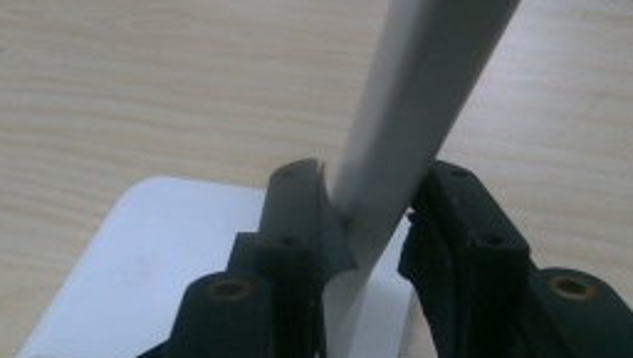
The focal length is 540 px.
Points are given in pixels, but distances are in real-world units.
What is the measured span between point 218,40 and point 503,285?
253 millimetres

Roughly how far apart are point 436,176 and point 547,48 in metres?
0.198

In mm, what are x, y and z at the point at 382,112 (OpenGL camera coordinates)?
(9, 9, -73)

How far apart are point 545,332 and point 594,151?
0.576 ft

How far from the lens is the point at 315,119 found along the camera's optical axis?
24.7 centimetres

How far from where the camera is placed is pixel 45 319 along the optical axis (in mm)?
185

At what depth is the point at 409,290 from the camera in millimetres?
169

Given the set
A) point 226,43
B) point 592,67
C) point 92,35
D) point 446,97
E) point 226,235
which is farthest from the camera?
point 92,35

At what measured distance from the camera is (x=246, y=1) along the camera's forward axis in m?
0.319

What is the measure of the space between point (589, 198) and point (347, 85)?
0.117m

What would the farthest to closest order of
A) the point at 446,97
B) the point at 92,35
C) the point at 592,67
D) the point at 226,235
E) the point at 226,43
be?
the point at 92,35
the point at 226,43
the point at 592,67
the point at 226,235
the point at 446,97

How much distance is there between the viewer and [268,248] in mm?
75

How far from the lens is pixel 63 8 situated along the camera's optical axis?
342mm

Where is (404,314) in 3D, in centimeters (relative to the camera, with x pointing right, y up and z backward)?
(2.7, -4.1, -16.4)

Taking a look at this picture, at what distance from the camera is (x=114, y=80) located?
28.5 centimetres

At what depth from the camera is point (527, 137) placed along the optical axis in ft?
0.737

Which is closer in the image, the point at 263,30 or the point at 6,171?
the point at 6,171

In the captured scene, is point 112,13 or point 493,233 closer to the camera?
point 493,233

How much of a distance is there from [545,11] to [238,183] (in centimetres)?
18.3

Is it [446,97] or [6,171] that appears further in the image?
[6,171]

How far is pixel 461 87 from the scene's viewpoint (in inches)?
2.64

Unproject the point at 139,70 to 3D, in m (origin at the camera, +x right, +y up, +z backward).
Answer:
(-0.095, 0.059, -0.288)
